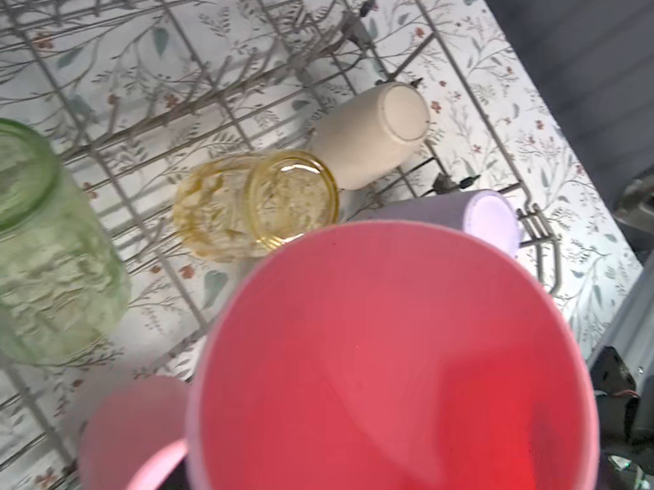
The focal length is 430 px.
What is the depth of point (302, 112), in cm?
47.7
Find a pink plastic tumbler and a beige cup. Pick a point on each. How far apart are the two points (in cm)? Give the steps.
Pink plastic tumbler: at (394, 411), depth: about 13.3 cm
Beige cup: at (368, 136), depth: about 35.7 cm
Gap across the image: about 10.7 cm
Depth gap = 35.7 - 13.3 = 22.4 cm
Straight-line distance = sqrt(gap across the image^2 + depth gap^2) = sqrt(10.7^2 + 22.4^2) = 24.8 cm
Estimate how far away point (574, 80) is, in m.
0.693
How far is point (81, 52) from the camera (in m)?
0.383
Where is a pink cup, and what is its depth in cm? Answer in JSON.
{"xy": [133, 441], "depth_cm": 24.2}
